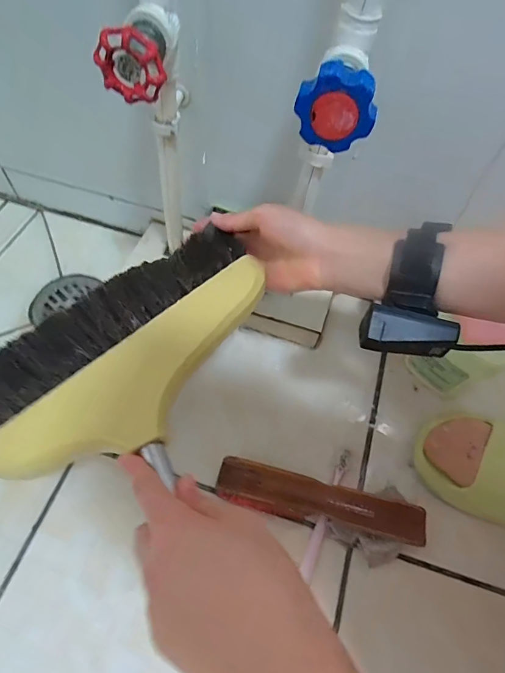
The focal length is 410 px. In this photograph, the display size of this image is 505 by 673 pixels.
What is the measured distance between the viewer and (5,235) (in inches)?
23.80

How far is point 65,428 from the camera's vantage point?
282 mm

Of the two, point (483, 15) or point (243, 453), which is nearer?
point (483, 15)

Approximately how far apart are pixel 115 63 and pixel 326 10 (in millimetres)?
188

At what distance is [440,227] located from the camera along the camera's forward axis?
320mm

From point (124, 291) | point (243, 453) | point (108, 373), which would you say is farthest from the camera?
point (243, 453)

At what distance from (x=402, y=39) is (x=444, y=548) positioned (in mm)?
479

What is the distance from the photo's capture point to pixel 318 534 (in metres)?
0.414

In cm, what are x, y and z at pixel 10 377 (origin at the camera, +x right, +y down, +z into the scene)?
(-18.6, 3.2, 31.5)

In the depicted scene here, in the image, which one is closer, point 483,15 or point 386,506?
point 483,15

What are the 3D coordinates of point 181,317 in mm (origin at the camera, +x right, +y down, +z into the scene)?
(-57, -15, 330)

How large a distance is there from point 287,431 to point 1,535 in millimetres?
315

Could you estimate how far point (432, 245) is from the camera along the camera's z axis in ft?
1.042

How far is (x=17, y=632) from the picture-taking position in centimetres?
37.0

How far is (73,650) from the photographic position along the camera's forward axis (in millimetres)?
368

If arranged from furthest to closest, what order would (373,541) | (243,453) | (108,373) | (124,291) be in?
(243,453) > (373,541) > (124,291) > (108,373)

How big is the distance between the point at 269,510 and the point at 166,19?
1.433ft

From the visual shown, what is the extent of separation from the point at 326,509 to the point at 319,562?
5.3cm

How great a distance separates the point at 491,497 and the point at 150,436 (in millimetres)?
341

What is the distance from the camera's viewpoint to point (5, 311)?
55.2cm

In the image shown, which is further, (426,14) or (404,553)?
(404,553)

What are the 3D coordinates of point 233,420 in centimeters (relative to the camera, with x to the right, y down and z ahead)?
(-2.2, 9.9, 48.3)

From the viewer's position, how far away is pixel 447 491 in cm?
42.9
